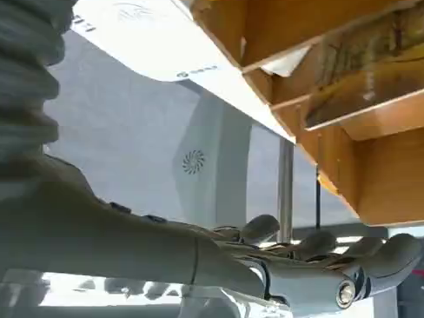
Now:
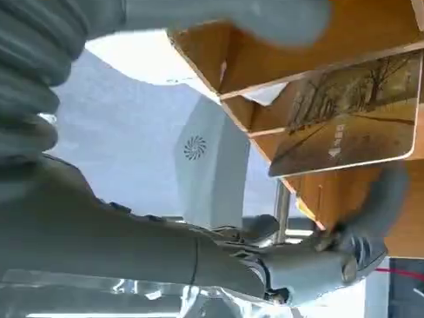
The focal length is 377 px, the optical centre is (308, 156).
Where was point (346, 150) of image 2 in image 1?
[380, 92]
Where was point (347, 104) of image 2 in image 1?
[372, 55]
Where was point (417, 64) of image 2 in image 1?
out of view
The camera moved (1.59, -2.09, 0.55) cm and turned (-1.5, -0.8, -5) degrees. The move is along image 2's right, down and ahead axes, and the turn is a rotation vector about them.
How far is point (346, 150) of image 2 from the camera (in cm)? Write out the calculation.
Match in image 1: (380, 92)
Lens distortion: small
With the camera's turn undone = (380, 92) rotated by (1.5, 0.8, 5) degrees = (392, 88)
Disparity in y = 88 - 150 = -62 px
Pixels from centre = 88 - 156 = -68 px
Depth = (focal length * move down - pixels from centre * move ahead) / disparity = (377 * (-2.09) - (-68) * 0.55) / (-62) = (-787.93 - (-37.4)) / (-62) = -750.53 / (-62) = 12.1 cm
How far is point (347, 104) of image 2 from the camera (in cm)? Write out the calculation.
Match in image 1: (372, 55)
Lens distortion: small
With the camera's turn undone = (372, 55) rotated by (1.5, 0.8, 5) degrees = (387, 50)
Disparity in y = 50 - 104 = -54 px
Pixels from centre = 50 - 156 = -106 px
Depth = (focal length * move down - pixels from centre * move ahead) / disparity = (377 * (-2.09) - (-106) * 0.55) / (-54) = (-787.93 - (-58.3)) / (-54) = -729.63 / (-54) = 13.5 cm
